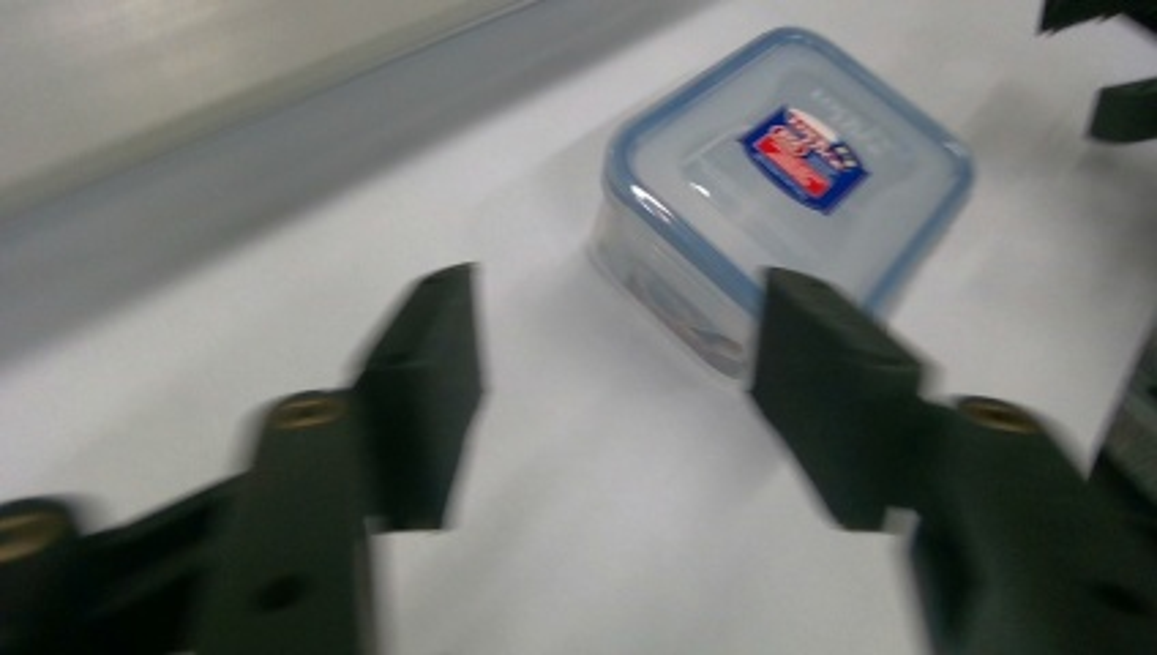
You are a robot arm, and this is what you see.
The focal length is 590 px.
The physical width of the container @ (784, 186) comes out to 8.9 centimeters.
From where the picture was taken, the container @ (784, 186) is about 18.0 centimeters away.
